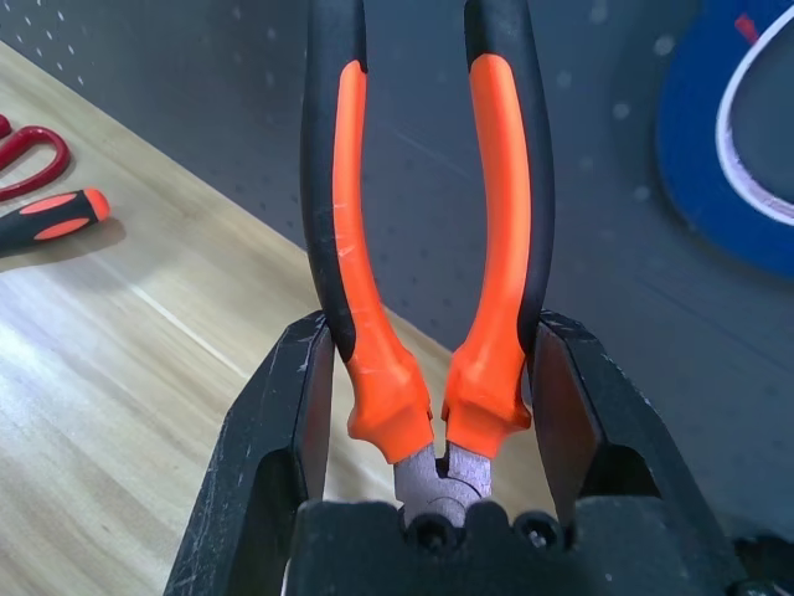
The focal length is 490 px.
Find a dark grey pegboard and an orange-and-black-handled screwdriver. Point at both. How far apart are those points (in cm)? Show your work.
Dark grey pegboard: at (202, 75), depth ≈ 30.2 cm
Orange-and-black-handled screwdriver: at (51, 217), depth ≈ 29.8 cm
Gap across the image ≈ 12.8 cm
Depth gap = 30.2 - 29.8 = 0.4 cm
Distance = sqrt(gap across the image^2 + depth gap^2) = sqrt(12.8^2 + 0.4^2) = 12.8 cm
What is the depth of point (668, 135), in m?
0.168
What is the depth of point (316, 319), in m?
0.114
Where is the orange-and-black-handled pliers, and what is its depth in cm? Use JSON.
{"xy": [484, 406], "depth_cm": 10.8}
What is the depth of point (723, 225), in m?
0.175
